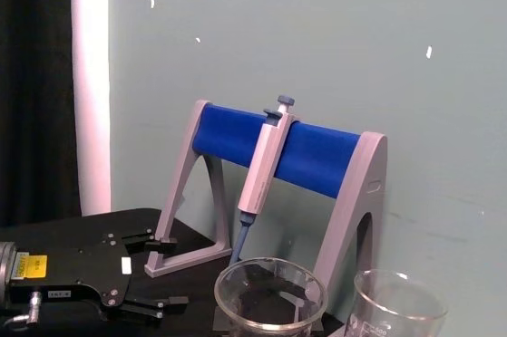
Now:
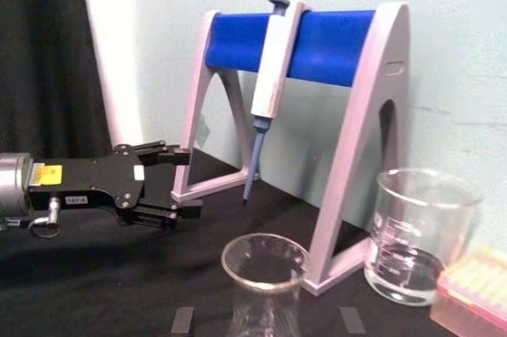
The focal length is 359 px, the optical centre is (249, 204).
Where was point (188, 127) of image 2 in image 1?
[168, 204]
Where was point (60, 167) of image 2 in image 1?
[45, 257]
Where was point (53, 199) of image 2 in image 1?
[35, 294]
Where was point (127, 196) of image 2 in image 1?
[114, 292]
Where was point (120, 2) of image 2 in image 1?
[105, 65]
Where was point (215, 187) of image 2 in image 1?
[190, 261]
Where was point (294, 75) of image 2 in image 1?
[281, 177]
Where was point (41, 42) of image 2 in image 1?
[20, 95]
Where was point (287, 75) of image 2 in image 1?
[274, 176]
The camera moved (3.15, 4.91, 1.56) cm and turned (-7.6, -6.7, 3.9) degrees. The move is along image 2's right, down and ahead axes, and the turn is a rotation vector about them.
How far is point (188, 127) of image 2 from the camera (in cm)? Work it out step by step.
Same point in image 1: (168, 204)
Lens distortion: small
With the camera's turn undone = (168, 204) rotated by (7.6, 6.7, -3.9) degrees = (209, 161)
Disparity in y = 161 - 127 = 34 px
Pixels from centre = 161 - 204 = -43 px
Depth = (focal length * move down - pixels from centre * move ahead) / disparity = (359 * 4.91 - (-43) * 1.56) / 34 = (1762.69 - (-67.08)) / 34 = 1829.77 / 34 = 53.8 cm
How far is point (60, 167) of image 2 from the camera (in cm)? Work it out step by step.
Same point in image 1: (45, 257)
Lens distortion: small
With the camera's turn undone = (45, 257) rotated by (7.6, 6.7, -3.9) degrees = (102, 219)
Disparity in y = 219 - 167 = 52 px
Pixels from centre = 219 - 204 = 15 px
Depth = (focal length * move down - pixels from centre * move ahead) / disparity = (359 * 4.91 - 15 * 1.56) / 52 = (1762.69 - 23.4) / 52 = 1739.29 / 52 = 33.4 cm
